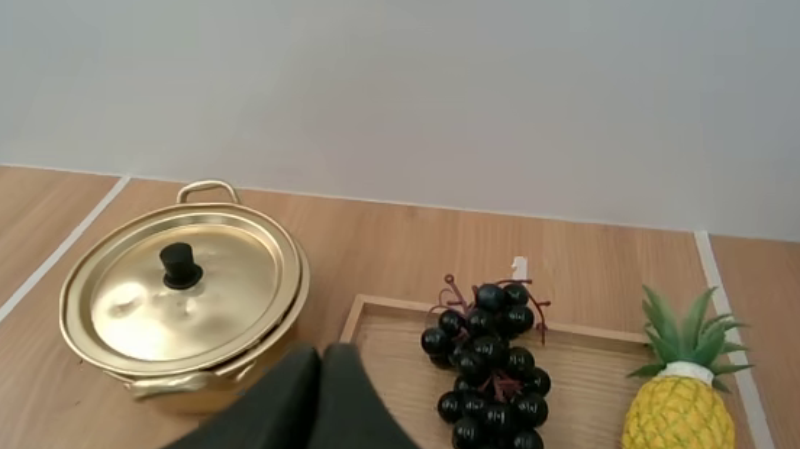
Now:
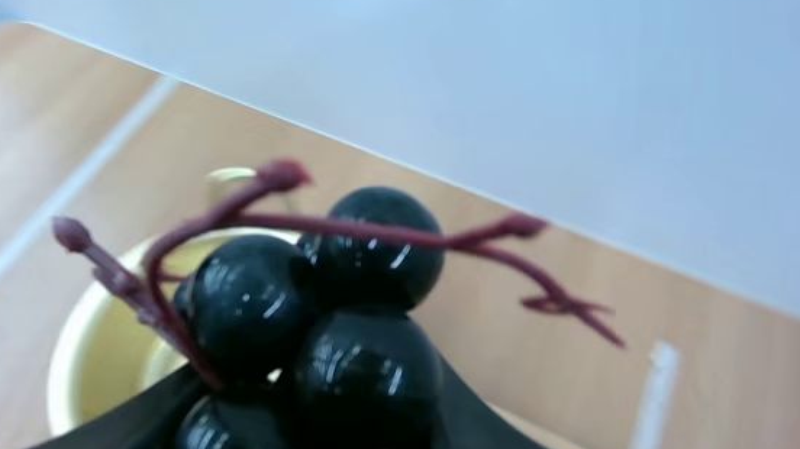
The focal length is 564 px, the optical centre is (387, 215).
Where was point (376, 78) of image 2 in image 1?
[284, 126]
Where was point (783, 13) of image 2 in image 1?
[490, 12]
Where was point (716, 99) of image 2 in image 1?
[483, 72]
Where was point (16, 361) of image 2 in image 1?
[26, 373]
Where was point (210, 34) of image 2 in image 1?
[160, 127]
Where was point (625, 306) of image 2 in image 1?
[488, 241]
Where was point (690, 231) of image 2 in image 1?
[511, 177]
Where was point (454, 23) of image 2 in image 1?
[326, 68]
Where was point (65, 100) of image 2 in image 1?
[40, 206]
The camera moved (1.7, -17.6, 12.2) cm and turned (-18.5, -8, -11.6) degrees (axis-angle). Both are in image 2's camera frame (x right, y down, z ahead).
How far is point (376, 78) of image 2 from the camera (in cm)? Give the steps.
Match in image 1: (284, 126)
Lens distortion: small
Corrected for the turn = (284, 126) rotated by (18.5, 8, 11.6) degrees = (398, -88)
Parallax in y = -88 − 78 = -166 px
Pixels from centre = -88 − 215 = -303 px
Depth = (focal length × move down − pixels from centre × move ahead) / parallax = (564 × (-17.6) − (-303) × 12.2) / (-166) = (-9926.4 − (-3696.6)) / (-166) = -6229.8 / (-166) = 37.5 cm
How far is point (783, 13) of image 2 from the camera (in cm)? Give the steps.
Match in image 1: (490, 12)
Lens distortion: small
Corrected for the turn = (490, 12) rotated by (18.5, 8, 11.6) degrees = (674, -203)
Parallax in y = -203 − 13 = -216 px
Pixels from centre = -203 − 215 = -418 px
Depth = (focal length × move down − pixels from centre × move ahead) / parallax = (564 × (-17.6) − (-418) × 12.2) / (-216) = (-9926.4 − (-5099.6)) / (-216) = -4826.8 / (-216) = 22.3 cm
